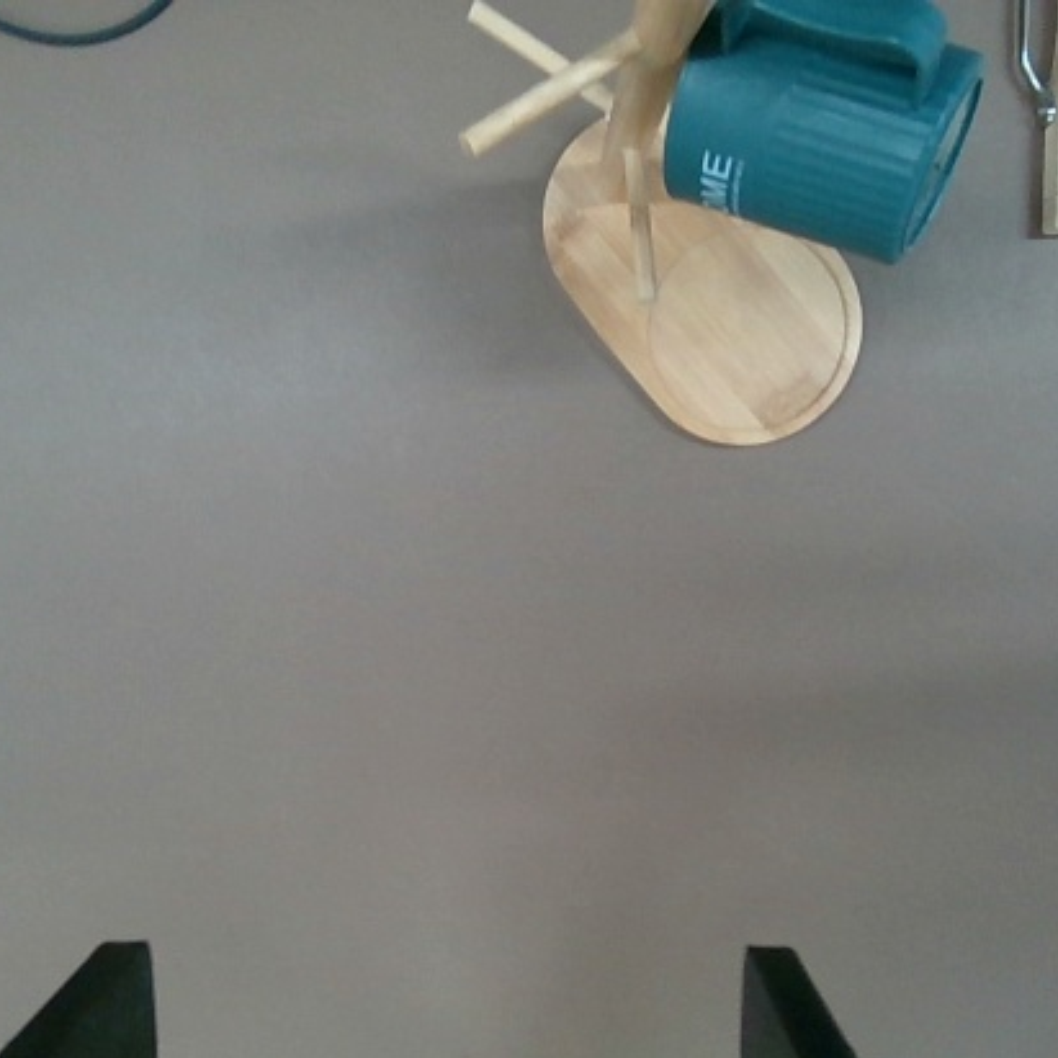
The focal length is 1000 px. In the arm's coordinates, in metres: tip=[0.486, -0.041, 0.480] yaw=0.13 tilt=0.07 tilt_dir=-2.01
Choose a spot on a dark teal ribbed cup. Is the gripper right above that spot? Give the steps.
Dark teal ribbed cup: pixel (825, 114)
Spot straight below the gripper: (522, 616)
Gap right in the picture ≈ 0.119 m
Gap up in the picture ≈ 0.213 m
Picture right, in the arm's axes = (cos(yaw), sin(yaw)) = (cos(0.13), sin(0.13)) = (0.992, 0.130)
Picture up, in the arm's axes = (-sin(yaw), cos(yaw)) = (-0.130, 0.992)
Move = gap right · picture right + gap up · picture up = 0.119 · (0.992, 0.130) + 0.213 · (-0.130, 0.992) = (0.090, 0.227) m
Target = tip + move = (0.486, -0.041) + (0.090, 0.227) = (0.576, 0.186) m
Length of the move = √(0.090² + 0.227²) = 0.244 m
Lined up (within 0.02 m)? 0.244 ≥ 0.02, so no
